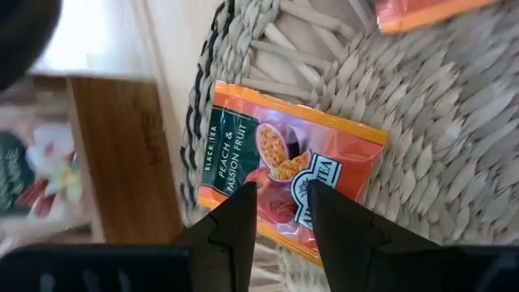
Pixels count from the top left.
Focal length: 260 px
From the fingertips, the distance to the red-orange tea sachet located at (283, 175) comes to 0.3 inches.
